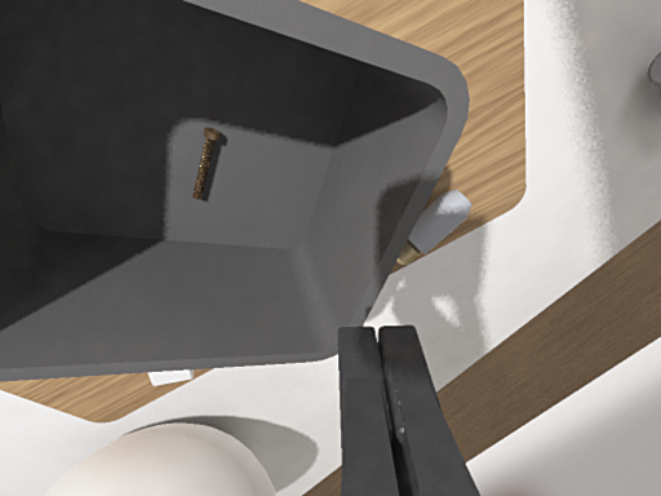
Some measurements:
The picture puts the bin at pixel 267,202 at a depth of 0.161m.
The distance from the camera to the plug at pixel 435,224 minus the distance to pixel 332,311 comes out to 0.042m.
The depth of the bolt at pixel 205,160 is 0.137m.
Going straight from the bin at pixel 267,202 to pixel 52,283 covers 0.088m.
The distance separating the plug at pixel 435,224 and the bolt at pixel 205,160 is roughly 0.119m.
